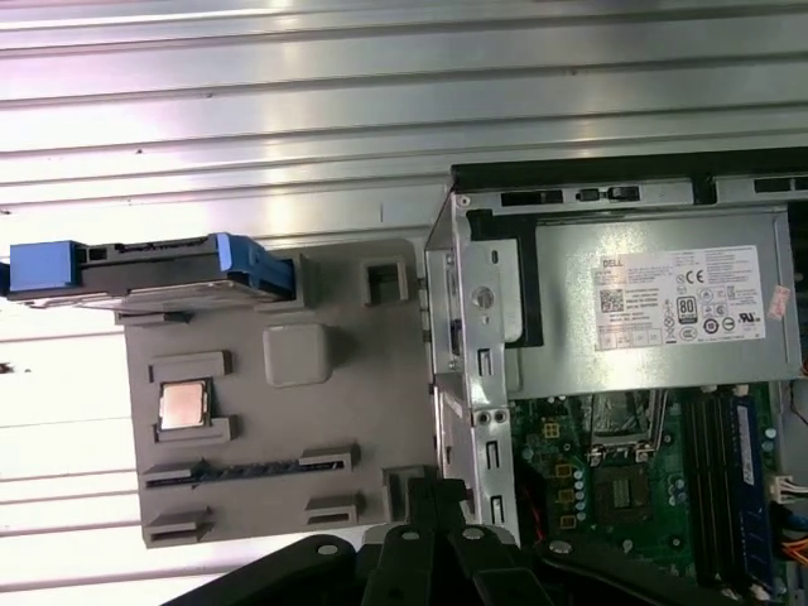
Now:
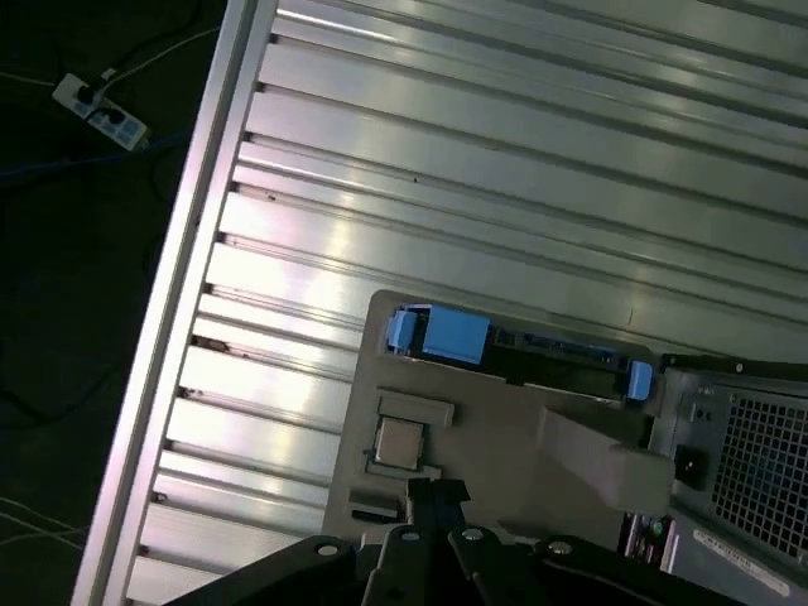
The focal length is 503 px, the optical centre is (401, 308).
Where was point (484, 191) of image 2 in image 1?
[204, 142]
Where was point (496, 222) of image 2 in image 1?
[225, 168]
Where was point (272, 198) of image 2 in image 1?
[7, 212]
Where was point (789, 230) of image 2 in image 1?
[514, 83]
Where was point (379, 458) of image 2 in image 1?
[166, 425]
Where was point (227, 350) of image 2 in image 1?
[9, 370]
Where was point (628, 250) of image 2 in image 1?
[360, 153]
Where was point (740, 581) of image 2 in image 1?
[454, 422]
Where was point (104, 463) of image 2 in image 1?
hidden
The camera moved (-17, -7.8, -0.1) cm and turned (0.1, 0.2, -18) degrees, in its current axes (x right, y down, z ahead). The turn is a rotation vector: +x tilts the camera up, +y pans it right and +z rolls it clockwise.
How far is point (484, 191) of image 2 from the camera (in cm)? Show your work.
Same point in image 1: (204, 142)
Lens distortion: small
With the camera's turn undone = (204, 142) rotated by (-0.1, -0.2, 18) degrees = (263, 90)
Parallax in x = 263 − 484 = -221 px
Pixels from centre = 263 − 401 = -138 px
Depth = (focal length × move right − pixels from centre × move ahead) ÷ parallax = (503 × (-17) − (-138) × (-0.1)) ÷ (-221) = (-8551 − 13.8) ÷ (-221) = -8564.8 ÷ (-221) = 38.8 cm
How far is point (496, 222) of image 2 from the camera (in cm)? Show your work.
Same point in image 1: (225, 168)
Lens distortion: small
With the camera's turn undone = (225, 168) rotated by (-0.1, -0.2, 18) degrees = (275, 121)
Parallax in x = 275 − 496 = -221 px
Pixels from centre = 275 − 401 = -126 px
Depth = (focal length × move right − pixels from centre × move ahead) ÷ parallax = (503 × (-17) − (-126) × (-0.1)) ÷ (-221) = (-8551 − 12.6) ÷ (-221) = -8563.6 ÷ (-221) = 38.7 cm
